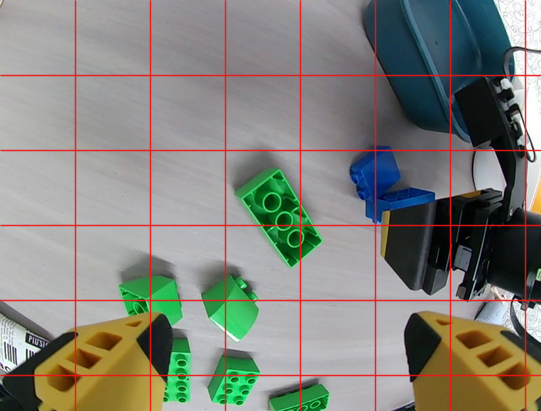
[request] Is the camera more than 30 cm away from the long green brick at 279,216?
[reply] No
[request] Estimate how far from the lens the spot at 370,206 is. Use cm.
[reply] 23.8 cm
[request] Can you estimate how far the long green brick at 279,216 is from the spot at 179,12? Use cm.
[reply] 16.3 cm
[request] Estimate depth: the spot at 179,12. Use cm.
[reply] 15.5 cm
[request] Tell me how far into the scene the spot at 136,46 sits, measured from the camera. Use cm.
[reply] 14.9 cm
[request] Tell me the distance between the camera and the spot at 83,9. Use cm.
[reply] 12.3 cm
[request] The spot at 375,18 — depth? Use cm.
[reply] 18.9 cm
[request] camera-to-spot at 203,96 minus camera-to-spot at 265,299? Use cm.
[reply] -4.6 cm
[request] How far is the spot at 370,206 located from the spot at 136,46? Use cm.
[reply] 22.3 cm
